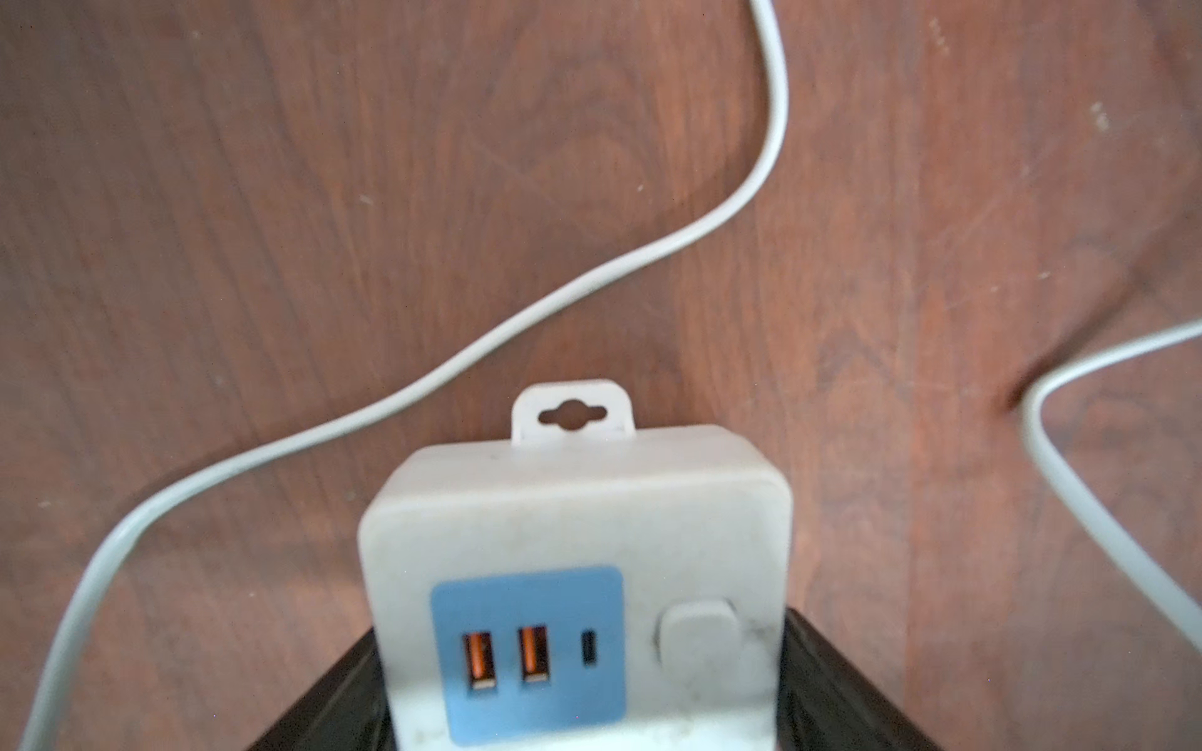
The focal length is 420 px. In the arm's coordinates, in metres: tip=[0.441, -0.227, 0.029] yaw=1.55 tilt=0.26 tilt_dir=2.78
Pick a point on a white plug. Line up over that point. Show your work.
White plug: pixel (578, 561)
Spot straight below the gripper: (595, 617)
Offset right in the picture ≈ -0.005 m
Offset up in the picture ≈ 0.029 m
Picture right, in the arm's axes = (cos(yaw), sin(yaw)) = (cos(1.55), sin(1.55)) = (0.021, 1.000)
Picture up, in the arm's axes = (-sin(yaw), cos(yaw)) = (-1.000, 0.021)
Move = offset right × picture right + offset up × picture up = -0.005 × (0.021, 1.000) + 0.029 × (-1.000, 0.021) = (-0.029, -0.004) m
Goal = tip + move = (0.441, -0.227) + (-0.029, -0.004) = (0.412, -0.231) m
Distance to move = √((-0.029)² + (-0.004)²) = 0.029 m
Lined up before moving (within 0.02 m)? 0.029 ≥ 0.02, so no
